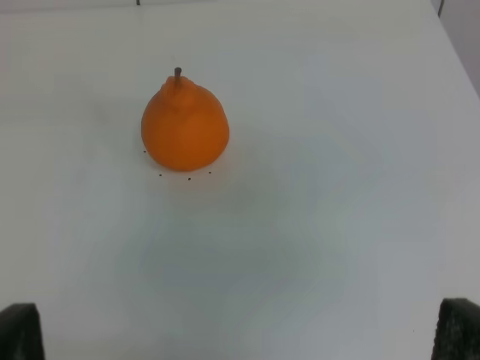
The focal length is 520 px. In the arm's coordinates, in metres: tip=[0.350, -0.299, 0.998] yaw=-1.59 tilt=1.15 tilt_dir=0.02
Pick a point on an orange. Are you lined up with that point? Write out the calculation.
Orange: at (185, 126)
Going straight down, the gripper lands: below the picture
Gap right in the picture ≈ -0.036 m
Gap up in the picture ≈ 0.306 m
Picture right, in the arm's axes = (cos(yaw), sin(yaw)) = (cos(-1.59), sin(-1.59)) = (-0.019, -1.000)
Picture up, in the arm's axes = (-sin(yaw), cos(yaw)) = (1.000, -0.019)
Move = gap right × picture right + gap up × picture up = -0.036 × (-0.019, -1.000) + 0.306 × (1.000, -0.019) = (0.307, 0.030) m
Target = tip + move = (0.350, -0.299) + (0.307, 0.030) = (0.657, -0.269) m
Distance to move = √(0.307² + 0.030²) = 0.308 m
Lined up (within 0.02 m)? 0.308 ≥ 0.02, so no
